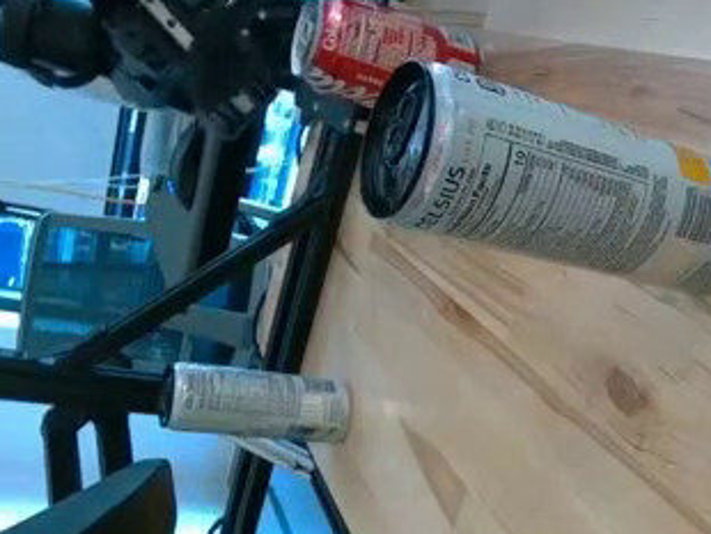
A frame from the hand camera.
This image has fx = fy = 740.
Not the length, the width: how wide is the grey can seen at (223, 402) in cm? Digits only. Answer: 5.6
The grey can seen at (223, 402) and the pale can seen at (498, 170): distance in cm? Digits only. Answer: 43.4
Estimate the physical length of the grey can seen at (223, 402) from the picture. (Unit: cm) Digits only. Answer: 16.4
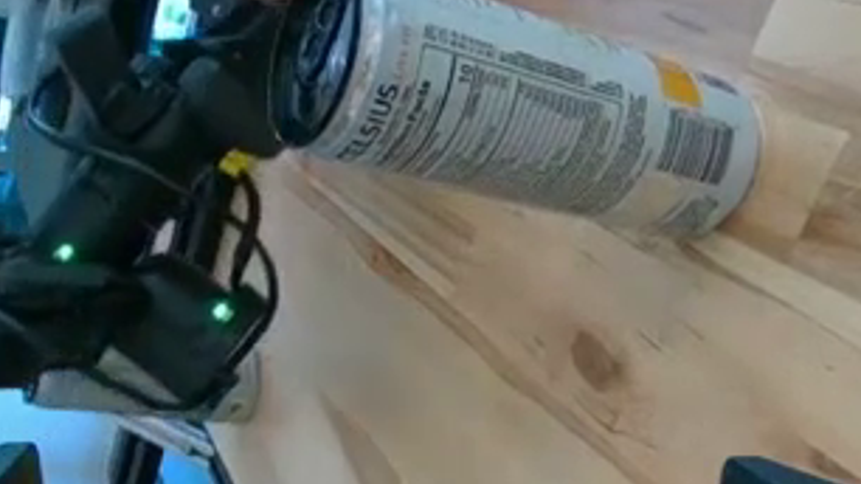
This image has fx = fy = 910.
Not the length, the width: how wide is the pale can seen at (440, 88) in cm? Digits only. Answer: 5.4
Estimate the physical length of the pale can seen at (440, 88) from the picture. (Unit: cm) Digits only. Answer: 16.3
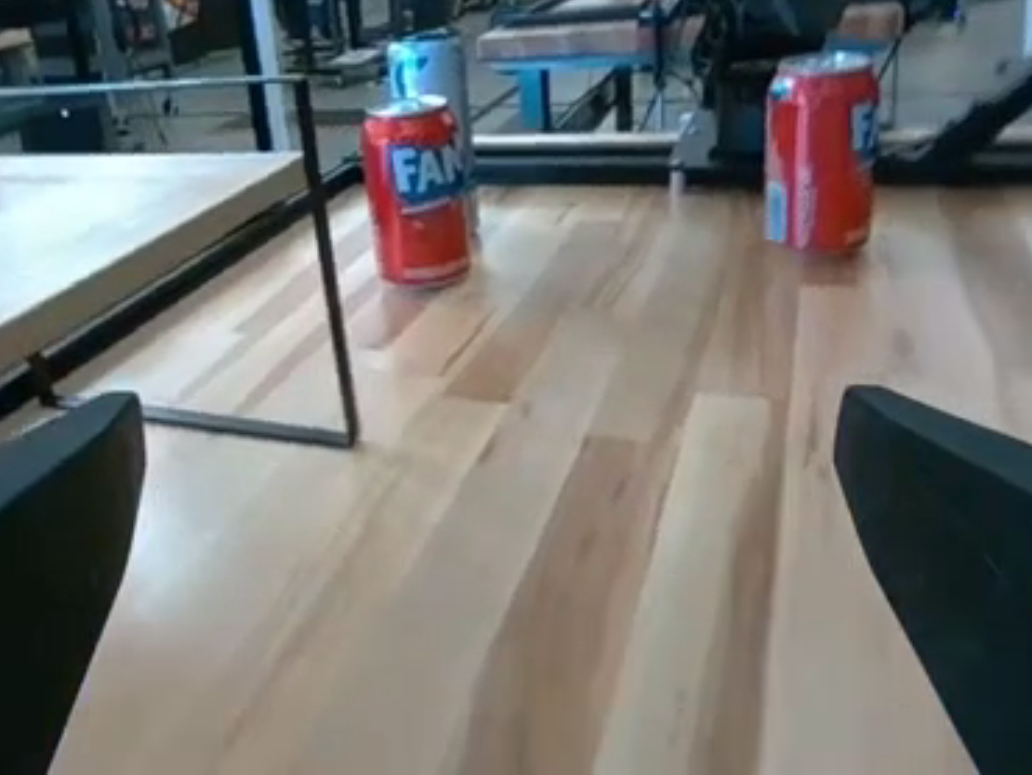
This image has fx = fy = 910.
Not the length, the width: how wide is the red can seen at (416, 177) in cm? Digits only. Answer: 6.7
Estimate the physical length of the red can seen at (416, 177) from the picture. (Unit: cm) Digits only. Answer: 12.4
